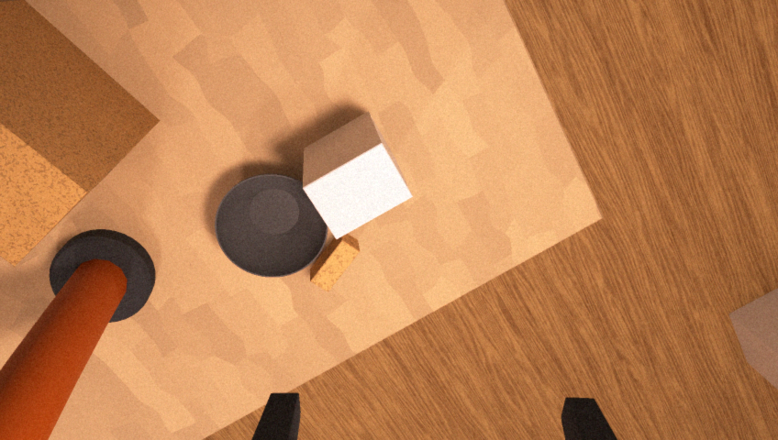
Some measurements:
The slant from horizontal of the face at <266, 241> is 44°.
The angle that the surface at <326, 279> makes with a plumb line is 90°.
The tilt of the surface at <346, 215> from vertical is 90°.
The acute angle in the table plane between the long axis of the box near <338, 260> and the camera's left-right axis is 53°.
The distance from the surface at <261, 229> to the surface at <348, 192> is 6 inches.
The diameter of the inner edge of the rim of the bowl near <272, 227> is 4 inches.
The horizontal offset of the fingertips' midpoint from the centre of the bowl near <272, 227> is 5 inches.
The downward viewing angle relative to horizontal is 67°.
